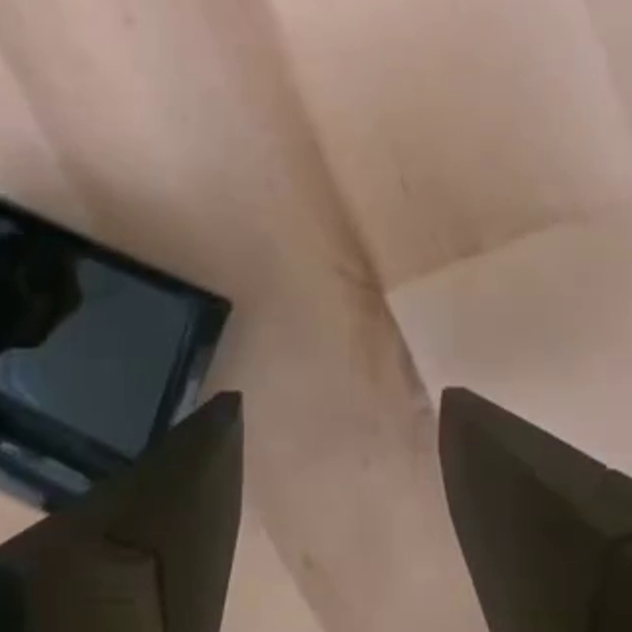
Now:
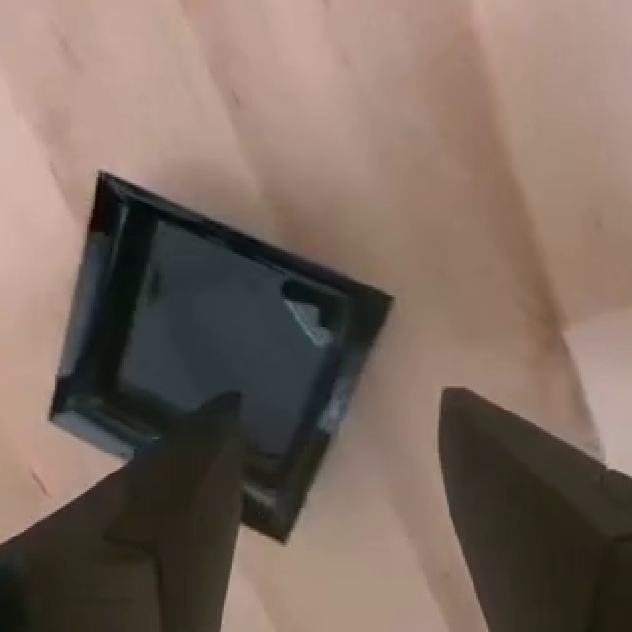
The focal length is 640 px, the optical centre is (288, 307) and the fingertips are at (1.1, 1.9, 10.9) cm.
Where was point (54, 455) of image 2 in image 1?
out of view
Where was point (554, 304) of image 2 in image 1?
[375, 268]
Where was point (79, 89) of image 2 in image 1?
out of view
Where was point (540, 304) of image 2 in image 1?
[361, 270]
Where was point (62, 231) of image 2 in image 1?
out of view
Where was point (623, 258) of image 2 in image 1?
[435, 215]
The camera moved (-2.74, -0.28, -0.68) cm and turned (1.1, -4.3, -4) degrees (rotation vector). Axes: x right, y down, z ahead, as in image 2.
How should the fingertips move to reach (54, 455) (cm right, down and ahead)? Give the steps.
Same point in image 1: out of view, so can't triangulate
Depth ≈ 18.0 cm
Right of the camera = (x − centre x) × depth ÷ focal length = (54 − 288) × 18.0 ÷ 640 = -6.6 cm
Down from the camera = (y − centre y) × depth ÷ focal length = (455 − 307) × 18.0 ÷ 640 = 4.2 cm
Offset = (right, down, depth) − fingertips = (-6.6, 4.2, 18.0) − (1.1, 1.9, 10.9) = (-7.7, 2.3, 7.1) cm
Between the fingers? no
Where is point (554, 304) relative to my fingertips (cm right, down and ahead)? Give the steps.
Same point in image 1: (375, 268)
Lens distortion: small
Without the rotation = (375, 268) rotated by (-1.1, 4.3, 4) degrees = (427, 288)
Shift in x = 427 − 554 = -127 px
Pixels from centre = 427 − 288 = 139 px
Depth = (focal length × move right − pixels from centre × move ahead) ÷ shift = (640 × (-2.74) − 139 × (-0.68)) ÷ (-127) = (-1753.6 − (-94.52)) ÷ (-127) = -1659.08 ÷ (-127) = 13.1 cm
Right of the camera = (x − centre x) × depth ÷ focal length = (554 − 288) × 13.1 ÷ 640 = 5.4 cm
Down from the camera = (y − centre y) × depth ÷ focal length = (304 − 307) × 13.1 ÷ 640 = -0.1 cm
Offset = (right, down, depth) − fingertips = (5.4, -0.1, 13.1) − (1.1, 1.9, 10.9) = (4.3, -2.0, 2.2) cm
Between the fingers? no
